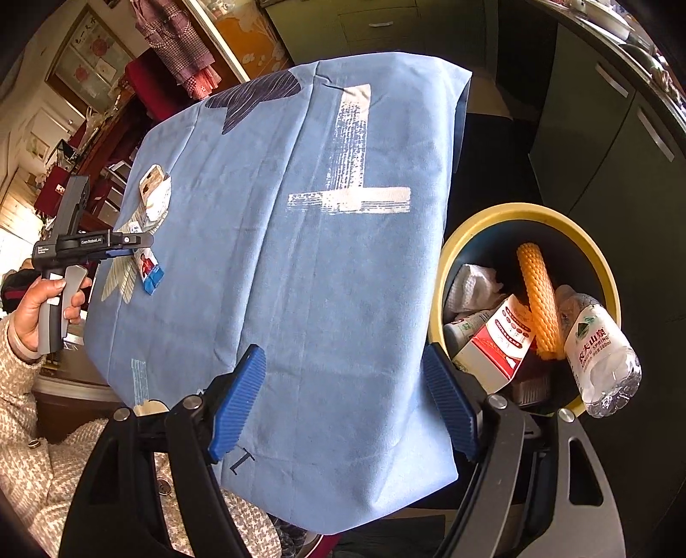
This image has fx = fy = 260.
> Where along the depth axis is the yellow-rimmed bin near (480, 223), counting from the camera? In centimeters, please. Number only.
23.3
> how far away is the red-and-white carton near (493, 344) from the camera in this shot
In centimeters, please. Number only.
19.8
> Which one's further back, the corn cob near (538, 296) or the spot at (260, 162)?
spot at (260, 162)
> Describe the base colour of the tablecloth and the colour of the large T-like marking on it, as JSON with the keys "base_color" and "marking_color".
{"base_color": "blue", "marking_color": "white"}
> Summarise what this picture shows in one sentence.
A gripper is held over a table covered with a blue cloth, beside a yellow-rimmed bin of assorted items, while a person in a woven jacket holds another gripper-like device on the left.
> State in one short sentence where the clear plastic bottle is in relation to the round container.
The clear plastic bottle is in the round container, leaning at its rim.
